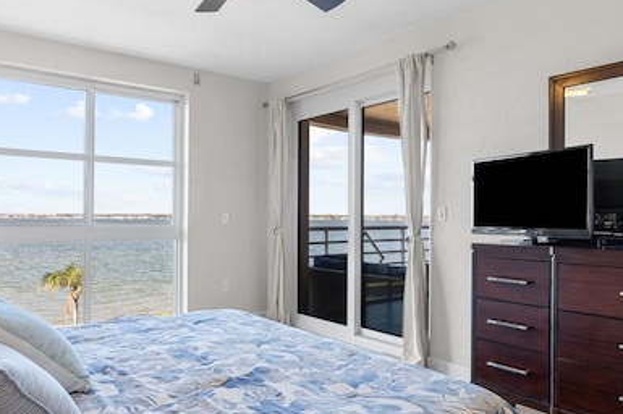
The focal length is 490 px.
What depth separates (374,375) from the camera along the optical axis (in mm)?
1715

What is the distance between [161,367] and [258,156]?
12.1 feet

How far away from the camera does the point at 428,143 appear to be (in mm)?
3862

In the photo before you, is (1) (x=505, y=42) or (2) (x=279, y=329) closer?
(2) (x=279, y=329)

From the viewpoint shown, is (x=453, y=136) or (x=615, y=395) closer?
(x=615, y=395)

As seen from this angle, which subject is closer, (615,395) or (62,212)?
(615,395)

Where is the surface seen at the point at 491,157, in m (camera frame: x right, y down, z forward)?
(1.10, -0.30, 3.22)

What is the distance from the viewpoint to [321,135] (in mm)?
5008

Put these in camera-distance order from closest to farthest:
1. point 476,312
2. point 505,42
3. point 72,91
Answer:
1. point 476,312
2. point 505,42
3. point 72,91

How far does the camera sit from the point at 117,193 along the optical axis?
433cm

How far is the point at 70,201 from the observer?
4062 millimetres

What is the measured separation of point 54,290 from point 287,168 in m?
2.50

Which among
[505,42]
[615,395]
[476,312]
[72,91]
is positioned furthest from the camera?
[72,91]

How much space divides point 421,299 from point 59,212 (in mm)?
3079

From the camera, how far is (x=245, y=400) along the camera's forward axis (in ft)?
4.76

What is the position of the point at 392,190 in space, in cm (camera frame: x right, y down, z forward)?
(67, -13, 430)

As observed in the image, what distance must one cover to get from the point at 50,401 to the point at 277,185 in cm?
405

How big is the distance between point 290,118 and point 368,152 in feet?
3.46

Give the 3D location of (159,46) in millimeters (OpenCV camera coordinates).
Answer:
(-1304, -1361, 4088)

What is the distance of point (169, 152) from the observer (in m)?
4.69

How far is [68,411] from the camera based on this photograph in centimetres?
107

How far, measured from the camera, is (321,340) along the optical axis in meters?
2.16

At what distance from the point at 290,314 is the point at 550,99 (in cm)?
305
